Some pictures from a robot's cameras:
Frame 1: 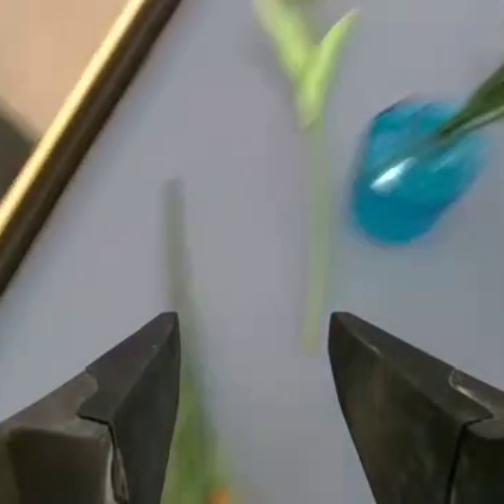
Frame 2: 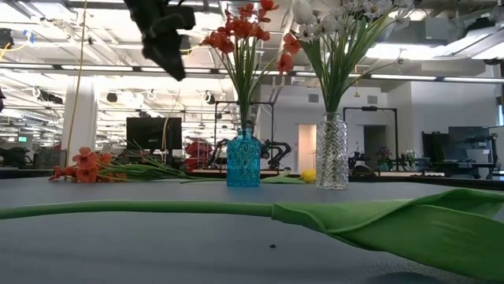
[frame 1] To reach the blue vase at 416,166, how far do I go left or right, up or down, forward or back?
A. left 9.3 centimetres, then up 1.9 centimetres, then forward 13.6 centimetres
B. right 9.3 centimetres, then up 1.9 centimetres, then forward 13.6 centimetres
B
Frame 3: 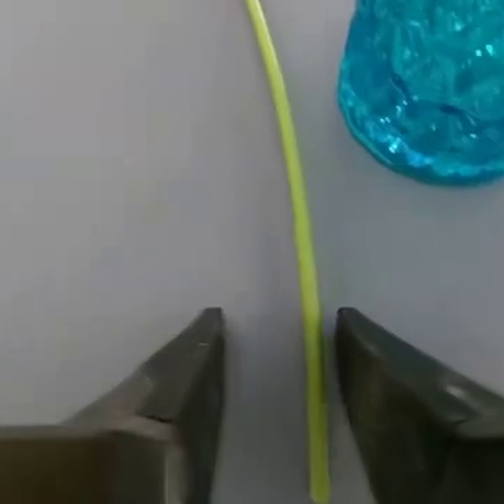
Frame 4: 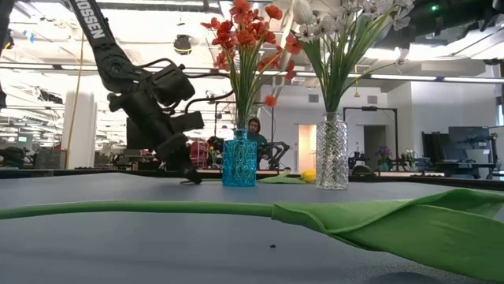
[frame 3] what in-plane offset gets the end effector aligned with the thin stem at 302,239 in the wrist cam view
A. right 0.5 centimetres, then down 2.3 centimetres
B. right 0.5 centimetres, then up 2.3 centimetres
B
